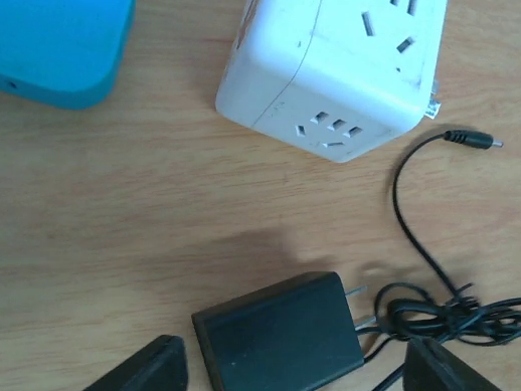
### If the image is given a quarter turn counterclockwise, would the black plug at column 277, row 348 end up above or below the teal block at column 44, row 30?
above

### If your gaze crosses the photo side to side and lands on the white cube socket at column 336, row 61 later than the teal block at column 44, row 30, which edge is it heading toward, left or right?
right

